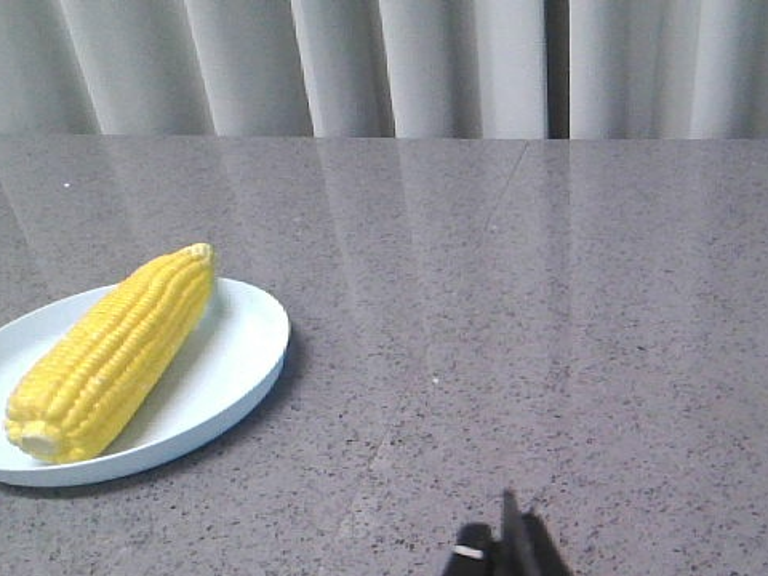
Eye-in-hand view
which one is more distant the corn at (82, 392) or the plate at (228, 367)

plate

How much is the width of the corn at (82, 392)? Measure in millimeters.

50

